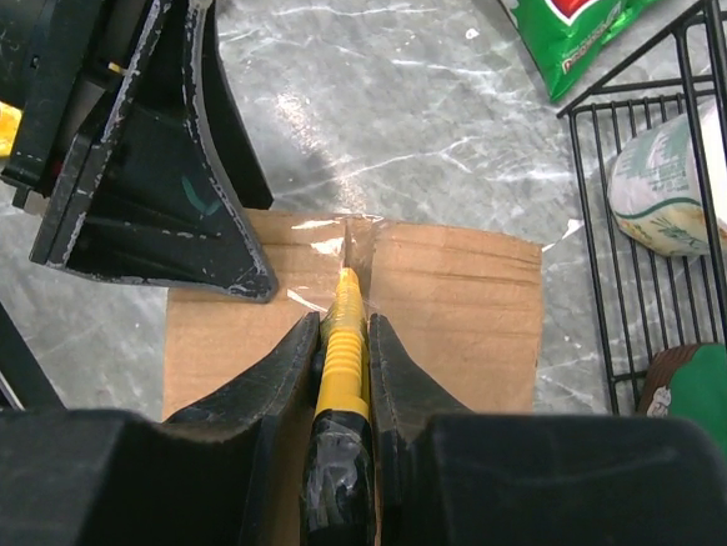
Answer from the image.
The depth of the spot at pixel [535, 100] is 15.6 inches.
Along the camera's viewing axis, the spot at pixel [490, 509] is 1.2 inches out.
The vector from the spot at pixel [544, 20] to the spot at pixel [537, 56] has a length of 1.1 inches.
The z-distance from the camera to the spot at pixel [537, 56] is 14.6 inches.
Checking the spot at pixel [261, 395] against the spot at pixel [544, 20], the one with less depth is the spot at pixel [261, 395].
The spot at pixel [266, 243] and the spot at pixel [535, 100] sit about 11.5 inches from each other.
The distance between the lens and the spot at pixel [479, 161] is 15.5 inches.
